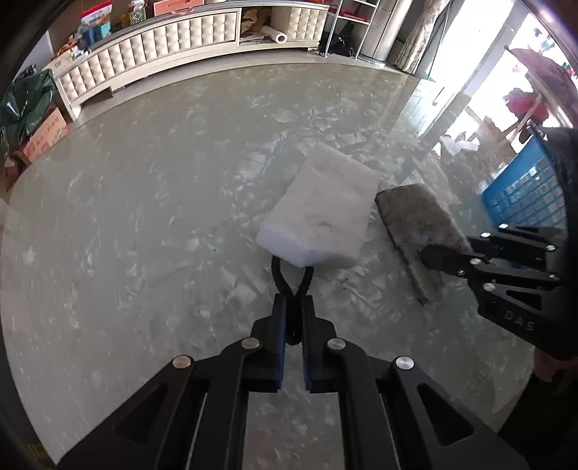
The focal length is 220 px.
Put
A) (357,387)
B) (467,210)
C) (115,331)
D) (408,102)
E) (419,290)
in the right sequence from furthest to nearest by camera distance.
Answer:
1. (408,102)
2. (467,210)
3. (419,290)
4. (115,331)
5. (357,387)

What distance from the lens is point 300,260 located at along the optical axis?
4.86 inches

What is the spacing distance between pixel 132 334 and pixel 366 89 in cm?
36.4

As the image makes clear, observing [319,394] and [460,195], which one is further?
[460,195]

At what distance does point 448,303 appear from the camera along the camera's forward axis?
14.5cm

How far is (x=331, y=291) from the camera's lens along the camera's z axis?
134 millimetres

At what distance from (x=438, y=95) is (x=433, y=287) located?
43.8 cm

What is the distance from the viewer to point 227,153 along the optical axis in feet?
0.53

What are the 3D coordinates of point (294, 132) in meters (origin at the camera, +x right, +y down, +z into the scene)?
(0.003, -0.096, 0.180)

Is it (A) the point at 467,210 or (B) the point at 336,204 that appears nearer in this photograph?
(B) the point at 336,204

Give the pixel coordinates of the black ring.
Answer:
[293, 289]

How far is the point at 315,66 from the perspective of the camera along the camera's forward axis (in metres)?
0.24

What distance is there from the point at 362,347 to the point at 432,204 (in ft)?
0.36

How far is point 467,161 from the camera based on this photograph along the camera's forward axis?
9.22 inches

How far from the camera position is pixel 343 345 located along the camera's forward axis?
76 millimetres

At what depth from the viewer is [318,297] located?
0.433ft

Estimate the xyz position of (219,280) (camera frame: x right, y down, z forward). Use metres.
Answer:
(-0.043, 0.023, 0.126)

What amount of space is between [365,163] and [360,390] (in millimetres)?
176
